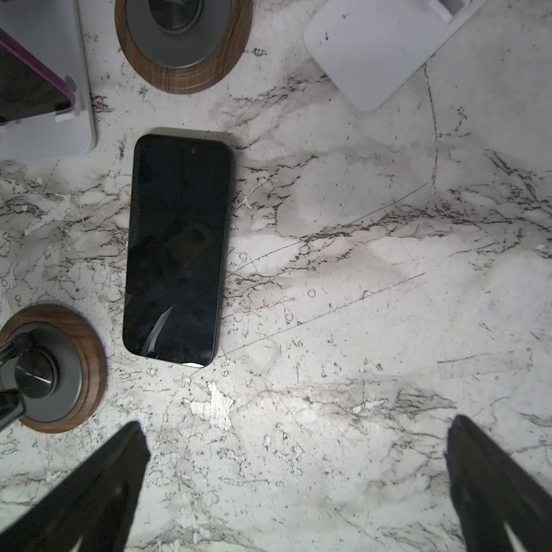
est. length of the black phone @ (183,169): 5.7 in
the black phone @ (183,169) span across: 2.8 in
camera depth of the black phone @ (183,169): 8.2 in
